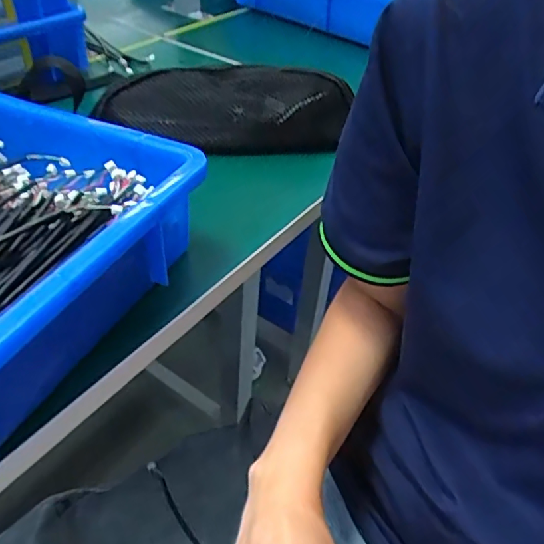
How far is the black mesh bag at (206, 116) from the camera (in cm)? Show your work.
Edge pixels: (90, 116), (351, 106)
Real size ≈ 25.3 cm
Size in pixels = √((351 - 90)² + (116 - 106)²) = 261 px
Focal length ≈ 510 px
Distance = focal length · real size / size in pixels = 510 · 25.3 / 261 = 49.4 cm
